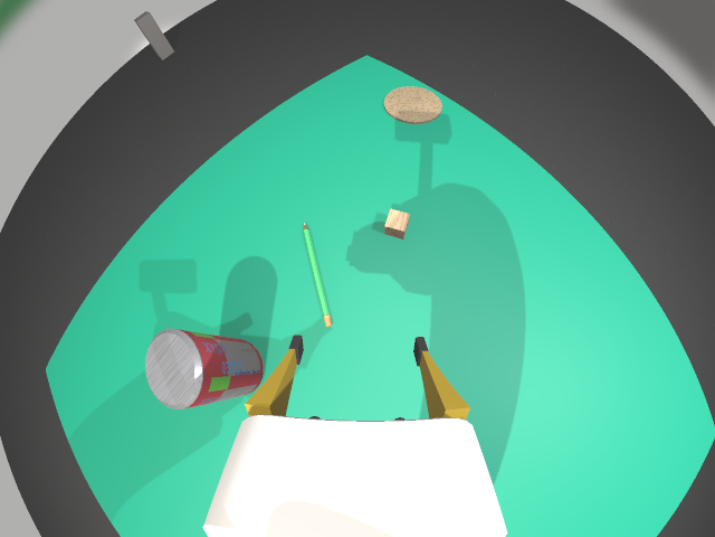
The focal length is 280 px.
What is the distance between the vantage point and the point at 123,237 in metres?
1.19

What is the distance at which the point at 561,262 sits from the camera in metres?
0.29

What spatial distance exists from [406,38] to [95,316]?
2.07 metres

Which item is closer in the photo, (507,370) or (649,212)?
(507,370)

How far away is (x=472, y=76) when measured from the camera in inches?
49.20

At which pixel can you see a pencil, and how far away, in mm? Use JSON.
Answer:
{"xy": [317, 278], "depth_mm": 308}

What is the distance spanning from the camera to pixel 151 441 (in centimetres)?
27.2

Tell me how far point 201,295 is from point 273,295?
0.340 feet

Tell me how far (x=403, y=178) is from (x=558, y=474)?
42.3 centimetres

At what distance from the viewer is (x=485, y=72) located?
4.129ft

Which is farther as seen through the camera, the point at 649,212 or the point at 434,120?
the point at 649,212

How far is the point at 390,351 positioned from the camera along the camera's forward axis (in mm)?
284

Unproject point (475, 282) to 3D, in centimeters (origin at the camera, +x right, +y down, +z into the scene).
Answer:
(13.0, 1.5, 29.5)

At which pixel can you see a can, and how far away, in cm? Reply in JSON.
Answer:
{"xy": [200, 368], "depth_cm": 17.9}

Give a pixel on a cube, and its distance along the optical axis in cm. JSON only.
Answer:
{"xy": [397, 224], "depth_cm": 30.0}

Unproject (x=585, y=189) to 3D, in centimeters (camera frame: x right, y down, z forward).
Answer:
(107.2, -36.9, 99.0)

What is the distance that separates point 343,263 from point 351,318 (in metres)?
0.06

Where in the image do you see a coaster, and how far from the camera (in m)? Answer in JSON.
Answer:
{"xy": [412, 105], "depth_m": 0.375}

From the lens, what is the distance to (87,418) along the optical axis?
0.936 feet

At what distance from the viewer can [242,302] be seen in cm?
31.6

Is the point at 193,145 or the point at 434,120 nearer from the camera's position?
the point at 434,120
